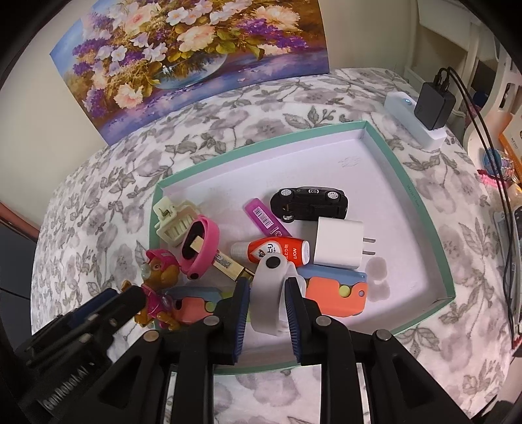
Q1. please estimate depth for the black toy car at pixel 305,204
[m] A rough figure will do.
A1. 0.19 meters.

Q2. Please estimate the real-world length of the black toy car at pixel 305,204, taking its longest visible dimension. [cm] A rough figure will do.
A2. 8 centimeters.

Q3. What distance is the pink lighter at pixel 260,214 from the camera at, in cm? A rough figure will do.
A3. 21 centimeters.

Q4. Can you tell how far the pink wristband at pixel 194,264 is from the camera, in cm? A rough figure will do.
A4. 18 centimeters.

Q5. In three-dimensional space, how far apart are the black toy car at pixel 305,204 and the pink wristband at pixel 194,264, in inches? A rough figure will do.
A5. 5 inches.

